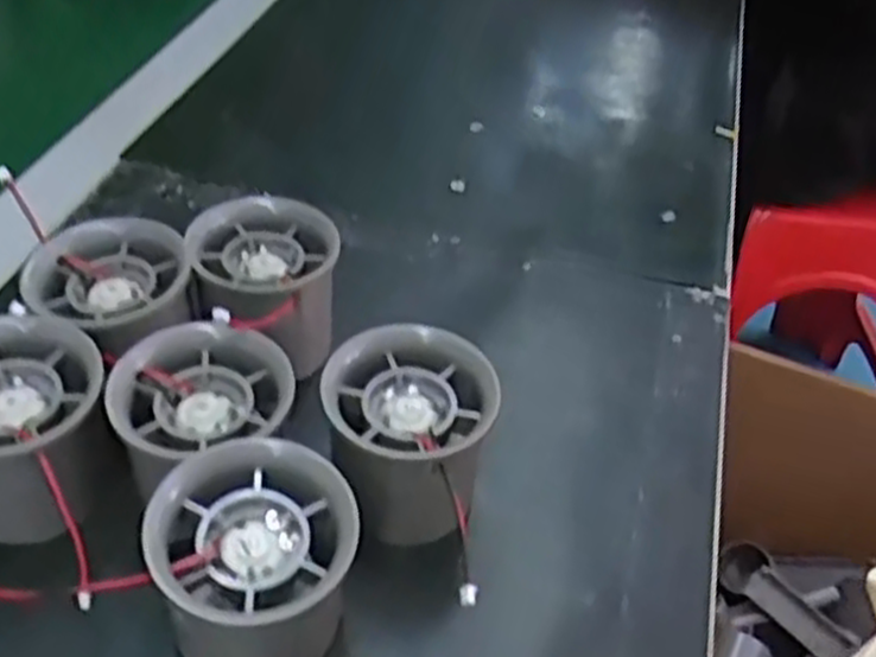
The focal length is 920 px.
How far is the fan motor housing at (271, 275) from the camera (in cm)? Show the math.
Opposite edges: (296, 200), (297, 380)
Actual size ≈ 7.0 cm
Size in pixels = √((297 − 296)² + (380 − 200)²) = 180 px
Depth = focal length × actual size ÷ size in pixels = 920 × 7.0 ÷ 180 = 35.8 cm
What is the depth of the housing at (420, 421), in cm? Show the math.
Opposite edges: (410, 323), (410, 545)
Actual size ≈ 7.5 cm
Size in pixels = 545 − 323 = 222 px
Depth = focal length × actual size ÷ size in pixels = 920 × 7.5 ÷ 222 = 31.1 cm
